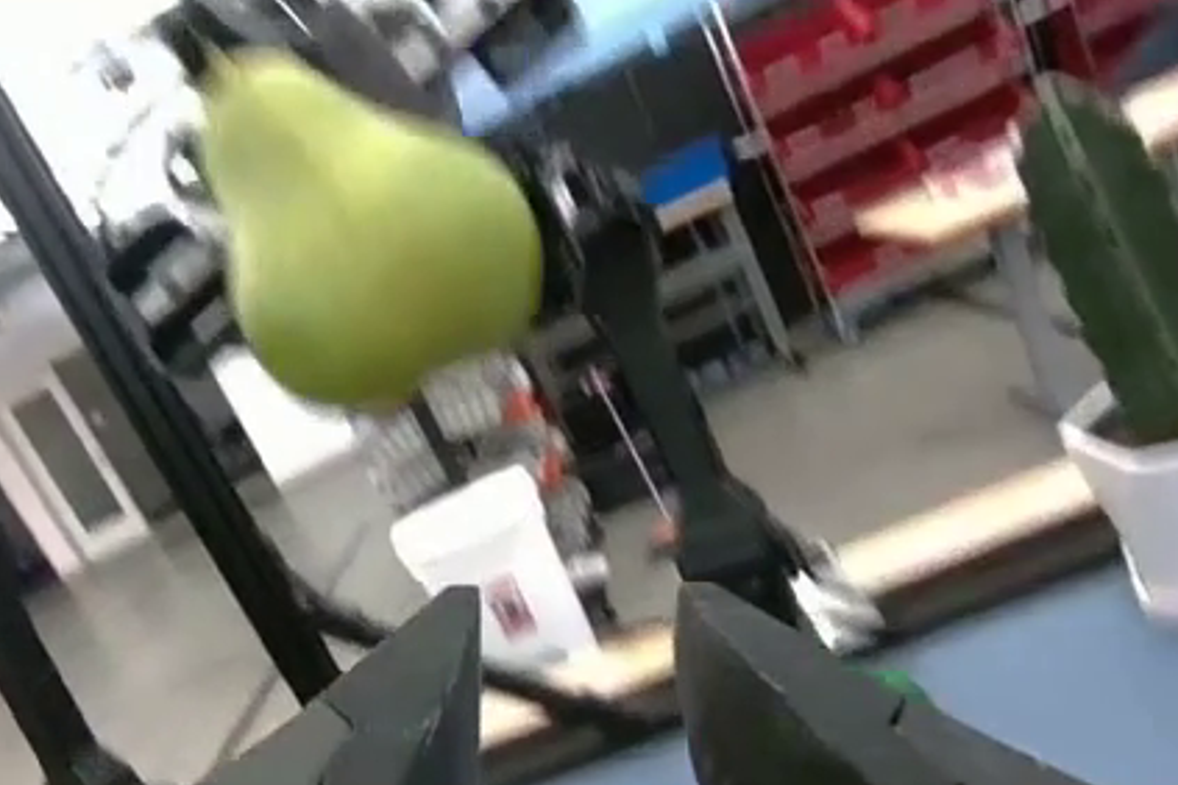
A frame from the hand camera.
Q1. Determine whether the yellow-green pear near <368, 224> is narrower than 4 cm. Reply YES or NO.
A1. NO

Q2. Estimate the distance from the camera to the potted cactus near <1154, 265>. I need it in centimetres. A rough figure will do. Reply in plain English.
A2. 52 cm or so.

Q3. Guess how far the yellow-green pear near <368, 224> is from the lens. I need it in centimetres. A rough figure will do. Reply in plain English.
A3. Roughly 20 cm from the viewpoint.

